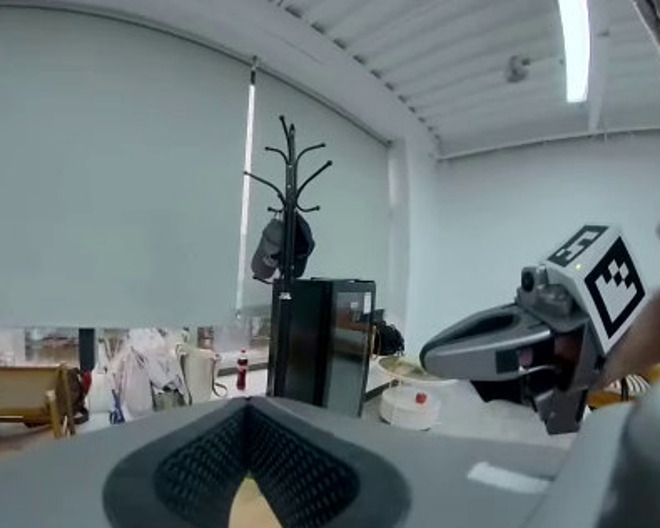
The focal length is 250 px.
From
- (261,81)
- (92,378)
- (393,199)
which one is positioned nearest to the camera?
(92,378)

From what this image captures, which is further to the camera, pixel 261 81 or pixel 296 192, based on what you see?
pixel 261 81

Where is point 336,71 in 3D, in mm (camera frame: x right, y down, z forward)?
(146, -1580, 1865)

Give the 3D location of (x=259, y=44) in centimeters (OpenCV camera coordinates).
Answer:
(-38.4, -158.8, 145.2)

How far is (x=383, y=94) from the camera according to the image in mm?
2371

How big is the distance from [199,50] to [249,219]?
1228 mm

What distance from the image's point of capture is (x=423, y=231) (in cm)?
302.5

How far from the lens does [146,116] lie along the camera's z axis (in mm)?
1018

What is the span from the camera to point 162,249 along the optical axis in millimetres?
1104

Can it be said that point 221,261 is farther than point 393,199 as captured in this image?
No

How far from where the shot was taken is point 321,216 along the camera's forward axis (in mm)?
2004

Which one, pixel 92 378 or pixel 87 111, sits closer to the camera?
pixel 92 378

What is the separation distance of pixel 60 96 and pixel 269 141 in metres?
1.313

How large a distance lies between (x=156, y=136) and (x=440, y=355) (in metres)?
1.530

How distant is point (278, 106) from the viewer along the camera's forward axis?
5.639 ft

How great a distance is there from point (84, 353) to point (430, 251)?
3425 mm

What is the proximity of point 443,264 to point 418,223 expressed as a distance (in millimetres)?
937

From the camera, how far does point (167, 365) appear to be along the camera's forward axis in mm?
970

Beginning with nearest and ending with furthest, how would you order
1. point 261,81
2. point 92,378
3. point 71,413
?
1. point 71,413
2. point 92,378
3. point 261,81

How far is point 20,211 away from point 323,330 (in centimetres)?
152.4

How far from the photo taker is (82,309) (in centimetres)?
78.5

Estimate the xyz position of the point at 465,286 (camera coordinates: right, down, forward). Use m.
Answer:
(1.782, 0.276, 3.333)

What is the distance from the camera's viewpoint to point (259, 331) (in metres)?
1.672
